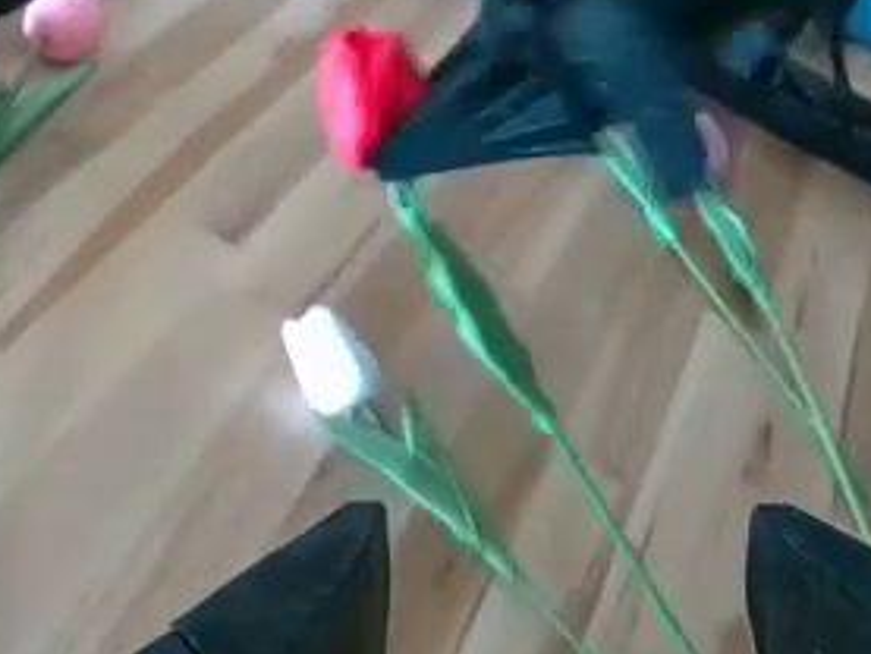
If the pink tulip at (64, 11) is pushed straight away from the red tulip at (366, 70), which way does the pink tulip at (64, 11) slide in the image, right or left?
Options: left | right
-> left
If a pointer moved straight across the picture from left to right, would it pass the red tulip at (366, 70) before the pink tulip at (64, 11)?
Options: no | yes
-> no
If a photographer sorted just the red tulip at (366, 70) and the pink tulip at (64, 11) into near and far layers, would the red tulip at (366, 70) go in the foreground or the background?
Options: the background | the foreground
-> the foreground
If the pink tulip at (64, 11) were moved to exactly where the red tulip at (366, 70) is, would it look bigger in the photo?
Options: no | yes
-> yes
